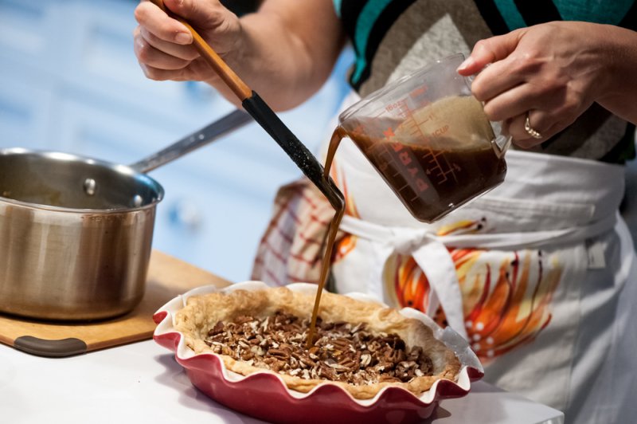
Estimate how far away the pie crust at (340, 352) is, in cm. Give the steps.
Edge pixels: (175, 326), (461, 364)
Actual span ~ 24.0 cm
Span in the image = sqrt((461 - 175)**2 + (364 - 326)**2) = 289 px
Focal length ~ 1400 px
Distance from the camera = focal length * actual span / span in the image = 1400 * 24.0 / 289 = 116.3 cm
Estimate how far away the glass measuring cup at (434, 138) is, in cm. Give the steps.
Edge pixels: (393, 81), (465, 204)
Actual span ~ 10.6 cm
Span in the image = sqrt((465 - 393)**2 + (204 - 81)**2) = 143 px
Distance from the camera = focal length * actual span / span in the image = 1400 * 10.6 / 143 = 103.8 cm
